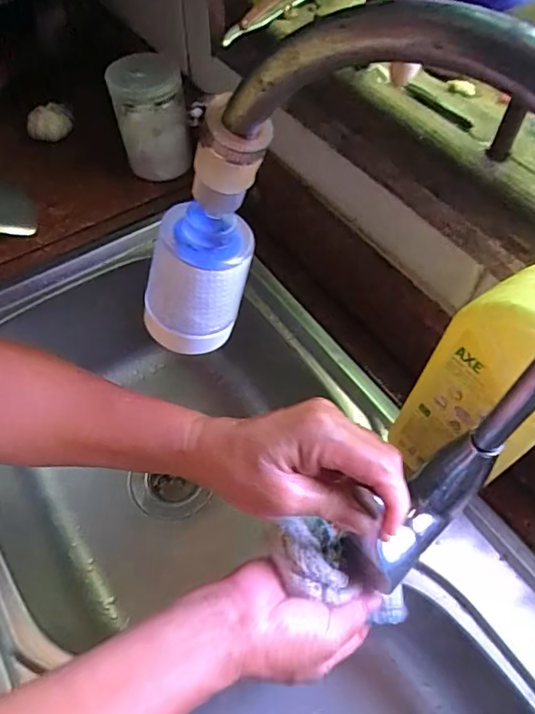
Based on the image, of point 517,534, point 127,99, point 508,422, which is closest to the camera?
point 508,422

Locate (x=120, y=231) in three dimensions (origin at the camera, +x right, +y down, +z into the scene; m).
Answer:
(-0.176, -0.150, 0.598)

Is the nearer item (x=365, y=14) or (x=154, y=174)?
(x=365, y=14)

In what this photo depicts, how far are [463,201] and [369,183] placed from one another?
0.090 m

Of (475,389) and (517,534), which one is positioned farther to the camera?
(517,534)

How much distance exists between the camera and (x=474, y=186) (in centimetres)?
35.9

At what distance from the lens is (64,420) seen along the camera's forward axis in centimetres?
30.4

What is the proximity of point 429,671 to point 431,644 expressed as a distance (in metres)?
0.026

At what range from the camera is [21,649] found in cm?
36.7

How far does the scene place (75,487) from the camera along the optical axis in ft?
1.990

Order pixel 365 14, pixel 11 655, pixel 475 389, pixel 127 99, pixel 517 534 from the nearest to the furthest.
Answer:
pixel 365 14, pixel 475 389, pixel 11 655, pixel 517 534, pixel 127 99

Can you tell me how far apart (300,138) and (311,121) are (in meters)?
0.018

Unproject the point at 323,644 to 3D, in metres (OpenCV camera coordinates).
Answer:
(0.034, 0.174, 0.303)

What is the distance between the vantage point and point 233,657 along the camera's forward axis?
0.283m

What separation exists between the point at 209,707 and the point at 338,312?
1.348 feet

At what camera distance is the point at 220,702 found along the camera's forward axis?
0.486 m

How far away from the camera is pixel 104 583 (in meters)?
0.564

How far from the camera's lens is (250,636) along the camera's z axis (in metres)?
0.287

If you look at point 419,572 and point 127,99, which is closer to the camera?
point 419,572

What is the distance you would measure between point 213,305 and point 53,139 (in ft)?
1.802

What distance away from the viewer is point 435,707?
0.482m

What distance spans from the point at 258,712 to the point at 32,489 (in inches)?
13.51

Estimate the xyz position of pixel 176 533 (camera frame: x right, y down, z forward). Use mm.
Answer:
(-109, 212, 599)
